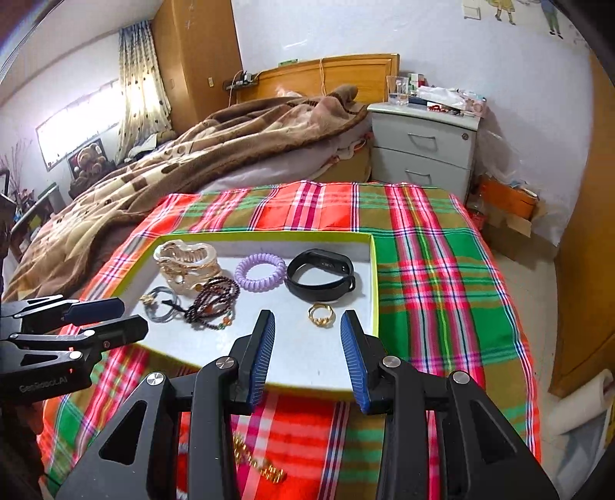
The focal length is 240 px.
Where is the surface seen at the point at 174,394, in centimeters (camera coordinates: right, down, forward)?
(-4.6, 4.8, 6.3)

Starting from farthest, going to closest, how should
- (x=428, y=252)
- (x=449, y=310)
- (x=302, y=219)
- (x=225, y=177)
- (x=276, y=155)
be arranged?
(x=276, y=155)
(x=225, y=177)
(x=302, y=219)
(x=428, y=252)
(x=449, y=310)

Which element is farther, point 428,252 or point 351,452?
point 428,252

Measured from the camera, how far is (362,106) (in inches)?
31.49

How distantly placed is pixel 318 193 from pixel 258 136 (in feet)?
1.38

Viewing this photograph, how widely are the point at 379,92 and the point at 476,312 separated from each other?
47.13 inches

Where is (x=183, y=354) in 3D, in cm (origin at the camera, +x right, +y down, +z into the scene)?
(-10.9, 8.6, 17.9)

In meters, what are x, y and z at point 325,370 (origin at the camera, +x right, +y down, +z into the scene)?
(0.015, 0.083, 0.161)

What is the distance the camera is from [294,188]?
361 millimetres

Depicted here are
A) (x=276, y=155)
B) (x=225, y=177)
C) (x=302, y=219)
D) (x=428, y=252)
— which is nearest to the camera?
(x=428, y=252)

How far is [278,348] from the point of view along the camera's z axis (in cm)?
17.9

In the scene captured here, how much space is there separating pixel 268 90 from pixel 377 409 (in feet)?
6.30

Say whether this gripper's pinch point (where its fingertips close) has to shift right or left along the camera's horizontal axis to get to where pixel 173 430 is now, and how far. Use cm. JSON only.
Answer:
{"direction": "left", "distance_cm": 4.6}

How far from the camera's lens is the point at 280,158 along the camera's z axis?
61.1 centimetres

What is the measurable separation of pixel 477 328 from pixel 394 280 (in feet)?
0.31

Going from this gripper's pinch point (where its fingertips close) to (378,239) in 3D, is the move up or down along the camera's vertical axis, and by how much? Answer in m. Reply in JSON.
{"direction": "up", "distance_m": 0.058}

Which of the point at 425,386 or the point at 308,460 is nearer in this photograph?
the point at 425,386

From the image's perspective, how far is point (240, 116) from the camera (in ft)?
3.97

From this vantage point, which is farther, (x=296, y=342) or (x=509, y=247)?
(x=509, y=247)

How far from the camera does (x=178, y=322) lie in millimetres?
207

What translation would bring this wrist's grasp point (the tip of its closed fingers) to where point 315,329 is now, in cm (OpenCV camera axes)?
(0.7, 2.2, 5.9)

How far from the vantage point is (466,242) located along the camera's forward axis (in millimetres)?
236

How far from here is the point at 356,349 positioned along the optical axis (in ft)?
0.29

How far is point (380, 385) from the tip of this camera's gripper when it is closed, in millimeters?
64

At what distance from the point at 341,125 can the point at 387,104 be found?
0.22 metres

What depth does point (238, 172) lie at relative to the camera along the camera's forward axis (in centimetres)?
56.9
